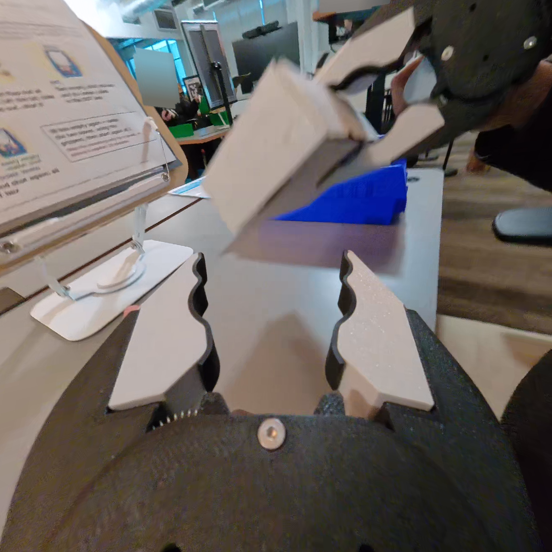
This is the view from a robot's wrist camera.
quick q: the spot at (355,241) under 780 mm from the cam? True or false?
true
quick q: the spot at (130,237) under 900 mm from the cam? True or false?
true
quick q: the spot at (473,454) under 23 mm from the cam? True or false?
false
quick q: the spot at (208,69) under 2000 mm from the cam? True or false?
true
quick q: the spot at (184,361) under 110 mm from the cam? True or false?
true
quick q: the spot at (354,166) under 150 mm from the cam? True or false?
false
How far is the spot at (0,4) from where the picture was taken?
~247 mm
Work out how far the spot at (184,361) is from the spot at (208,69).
~1522 mm
